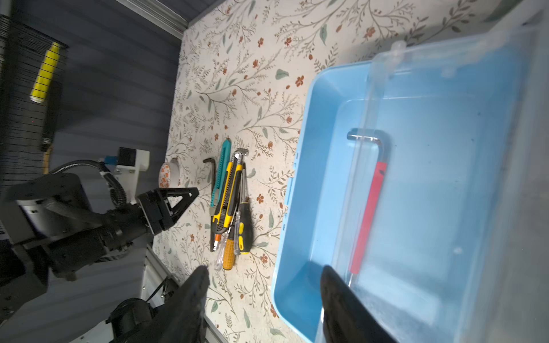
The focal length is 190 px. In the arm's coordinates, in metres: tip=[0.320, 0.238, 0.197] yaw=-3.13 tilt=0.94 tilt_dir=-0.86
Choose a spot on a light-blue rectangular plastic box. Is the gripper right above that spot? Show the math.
Light-blue rectangular plastic box: pixel (299, 183)
Going straight down, the gripper lands at: (363, 236)
Offset right in the image ≈ -0.049 m
Offset up in the image ≈ 0.058 m
Image right, in the arm's axes = (cos(yaw), sin(yaw)) = (cos(-3.13), sin(-3.13)) = (-1.000, -0.012)
Image up, in the arm's axes = (-sin(yaw), cos(yaw)) = (0.012, -1.000)
Move = offset right · image right + offset up · image up = -0.049 · (-1.000, -0.012) + 0.058 · (0.012, -1.000) = (0.050, -0.057) m
Goal = tip + move = (0.320, 0.238) + (0.050, -0.057) = (0.370, 0.181) m
Length of the move = √(0.050² + (-0.057)²) = 0.076 m
Lined up (within 0.02 m)? 0.076 ≥ 0.02, so no
